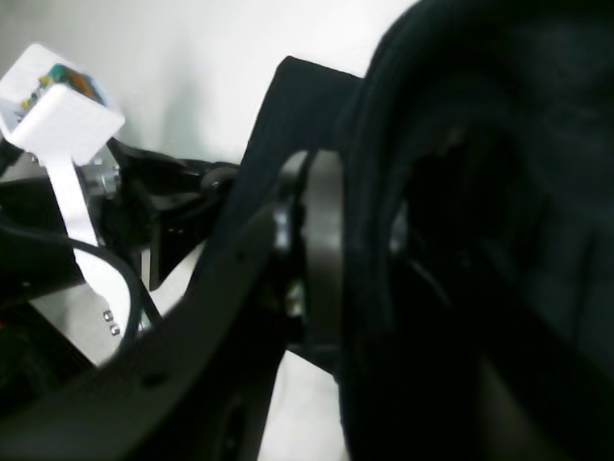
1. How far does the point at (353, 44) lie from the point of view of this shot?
31.1 cm
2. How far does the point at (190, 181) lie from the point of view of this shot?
31.4 cm
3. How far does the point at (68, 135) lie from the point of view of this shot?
25.5 cm
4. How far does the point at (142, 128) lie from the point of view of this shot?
40.8 cm
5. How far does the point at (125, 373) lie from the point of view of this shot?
6.2 cm
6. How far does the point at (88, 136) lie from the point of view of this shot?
25.9 cm
